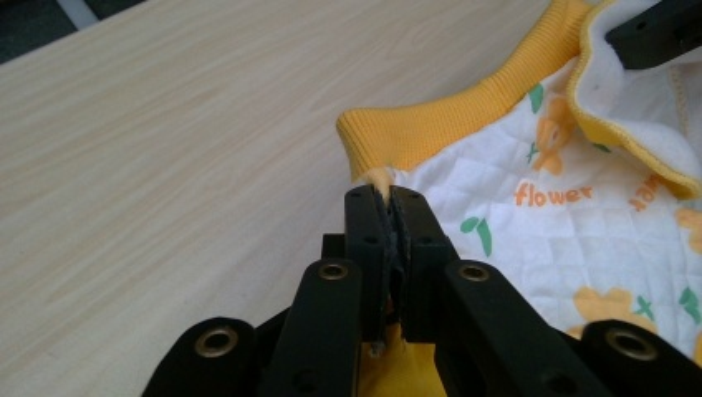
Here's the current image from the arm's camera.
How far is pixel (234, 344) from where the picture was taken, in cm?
About 5.7 centimetres from the camera.
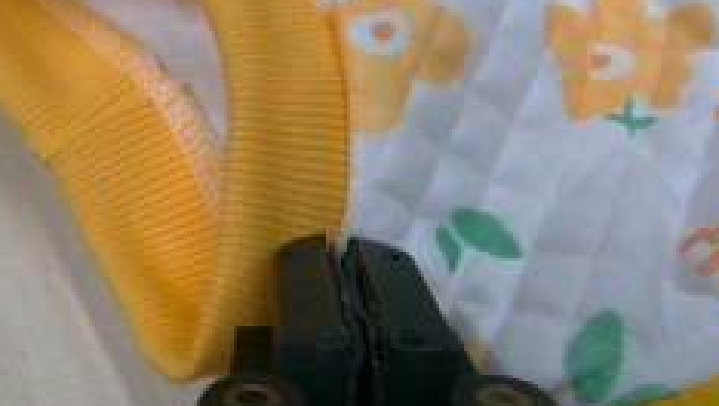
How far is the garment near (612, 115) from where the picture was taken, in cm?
About 10.9 centimetres from the camera.
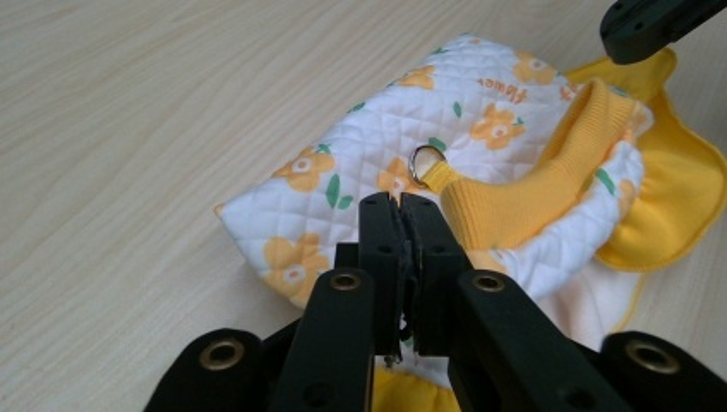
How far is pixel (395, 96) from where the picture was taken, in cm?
About 19.0 centimetres from the camera.
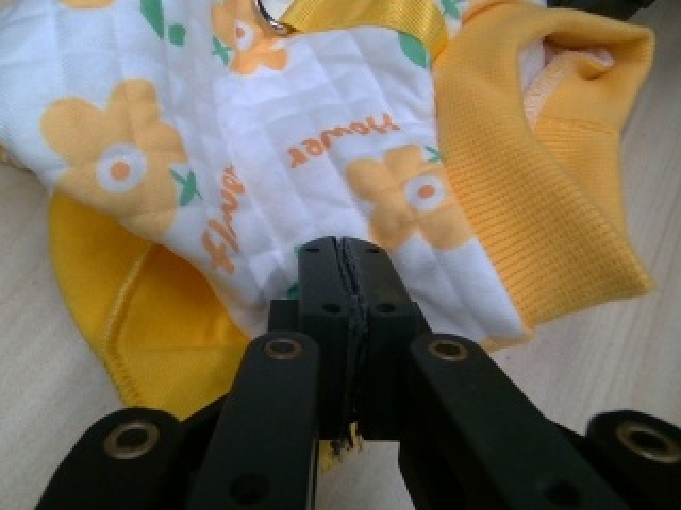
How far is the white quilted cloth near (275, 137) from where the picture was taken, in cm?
About 11.6 centimetres from the camera.
